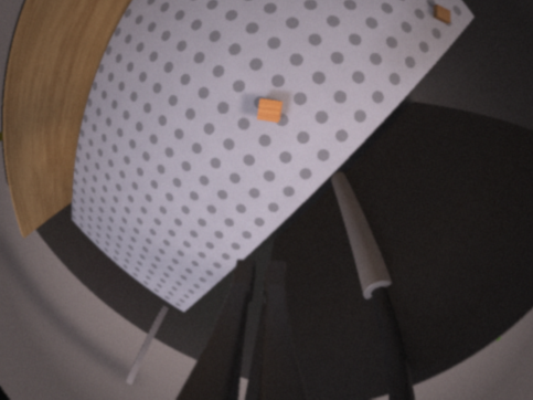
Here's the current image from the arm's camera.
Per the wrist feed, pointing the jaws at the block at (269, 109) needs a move up.
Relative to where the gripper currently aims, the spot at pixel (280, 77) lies 4 mm right and 88 mm up.
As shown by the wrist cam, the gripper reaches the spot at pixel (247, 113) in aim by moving up.
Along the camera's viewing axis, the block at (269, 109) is 325 mm out.
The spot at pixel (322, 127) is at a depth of 362 mm.
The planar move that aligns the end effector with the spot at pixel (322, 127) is 78 mm right and 3 mm up.
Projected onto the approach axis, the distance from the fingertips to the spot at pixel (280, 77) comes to 310 mm.
